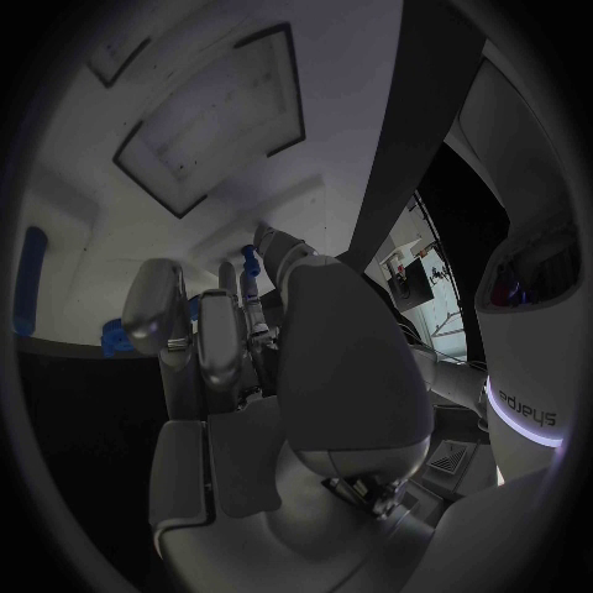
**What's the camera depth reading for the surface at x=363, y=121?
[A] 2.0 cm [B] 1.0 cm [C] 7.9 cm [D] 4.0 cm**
[C] 7.9 cm

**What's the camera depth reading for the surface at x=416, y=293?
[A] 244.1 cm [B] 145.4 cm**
[B] 145.4 cm

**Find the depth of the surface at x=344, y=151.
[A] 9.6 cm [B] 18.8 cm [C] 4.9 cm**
[A] 9.6 cm

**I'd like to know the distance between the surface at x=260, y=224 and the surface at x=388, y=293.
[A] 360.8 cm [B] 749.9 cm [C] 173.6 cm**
[C] 173.6 cm

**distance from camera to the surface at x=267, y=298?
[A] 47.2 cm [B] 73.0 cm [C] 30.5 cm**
[C] 30.5 cm

